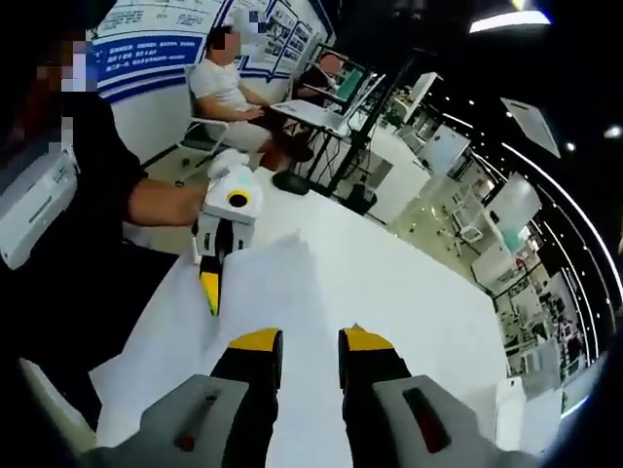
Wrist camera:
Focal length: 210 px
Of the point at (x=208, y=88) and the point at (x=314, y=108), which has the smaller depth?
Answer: the point at (x=314, y=108)
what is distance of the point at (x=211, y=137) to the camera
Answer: around 116.2 centimeters
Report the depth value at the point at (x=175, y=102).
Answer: around 123.7 centimeters
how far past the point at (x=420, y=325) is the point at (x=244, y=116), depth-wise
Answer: around 70.4 centimeters
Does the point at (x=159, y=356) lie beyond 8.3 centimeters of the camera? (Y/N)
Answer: Y
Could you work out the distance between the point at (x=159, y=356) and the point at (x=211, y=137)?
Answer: around 137.4 centimeters
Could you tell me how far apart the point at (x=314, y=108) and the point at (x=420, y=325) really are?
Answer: around 87.3 centimeters
